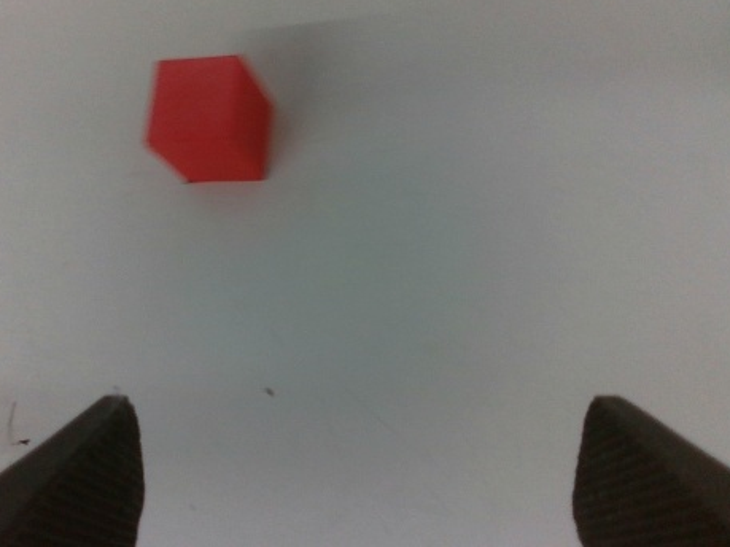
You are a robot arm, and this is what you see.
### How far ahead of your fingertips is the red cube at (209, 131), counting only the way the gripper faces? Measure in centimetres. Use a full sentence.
In the gripper's forward direction, the gap from the tips to the red cube at (209, 131) measures 26.3 cm.

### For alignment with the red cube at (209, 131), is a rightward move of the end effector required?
No.

